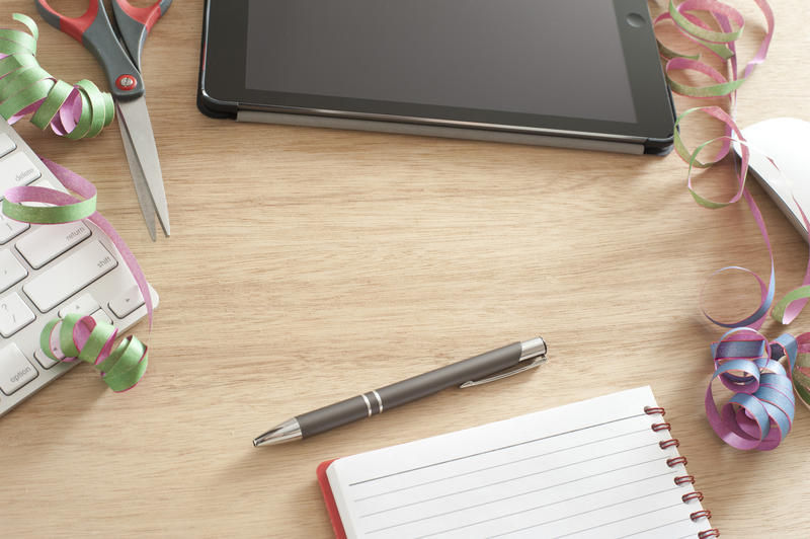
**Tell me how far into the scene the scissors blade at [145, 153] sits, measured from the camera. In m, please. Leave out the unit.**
0.490

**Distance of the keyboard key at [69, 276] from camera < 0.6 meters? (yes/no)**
yes

